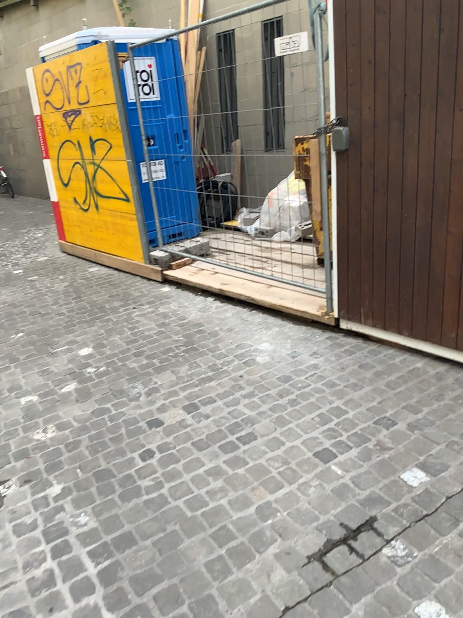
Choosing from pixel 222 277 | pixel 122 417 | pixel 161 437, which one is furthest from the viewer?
pixel 222 277

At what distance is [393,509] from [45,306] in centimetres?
356

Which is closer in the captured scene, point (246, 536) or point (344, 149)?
point (246, 536)

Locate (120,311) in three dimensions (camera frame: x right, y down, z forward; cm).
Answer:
(-93, 8, 433)

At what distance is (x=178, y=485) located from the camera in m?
2.23

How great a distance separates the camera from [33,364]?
3523 millimetres

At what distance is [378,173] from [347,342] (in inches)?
42.5

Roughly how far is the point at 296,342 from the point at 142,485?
5.00ft

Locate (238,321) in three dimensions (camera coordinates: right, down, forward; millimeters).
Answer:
(63, 142, 3879)

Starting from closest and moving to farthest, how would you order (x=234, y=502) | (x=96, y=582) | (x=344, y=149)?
1. (x=96, y=582)
2. (x=234, y=502)
3. (x=344, y=149)

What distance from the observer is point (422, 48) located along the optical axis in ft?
8.25

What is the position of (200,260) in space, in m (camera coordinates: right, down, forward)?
(-0.29, -0.40, 4.98)

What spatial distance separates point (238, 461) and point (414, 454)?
30.7 inches

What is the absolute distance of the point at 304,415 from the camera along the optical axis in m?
2.62

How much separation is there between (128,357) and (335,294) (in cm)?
147

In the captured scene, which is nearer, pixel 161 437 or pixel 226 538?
pixel 226 538

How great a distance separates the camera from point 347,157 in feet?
9.92

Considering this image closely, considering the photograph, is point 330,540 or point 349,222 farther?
point 349,222

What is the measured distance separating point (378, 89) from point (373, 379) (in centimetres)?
158

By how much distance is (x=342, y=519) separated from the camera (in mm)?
1961

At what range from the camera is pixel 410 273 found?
2.96 metres

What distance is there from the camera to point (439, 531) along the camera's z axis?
1865 millimetres

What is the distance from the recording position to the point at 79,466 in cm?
242
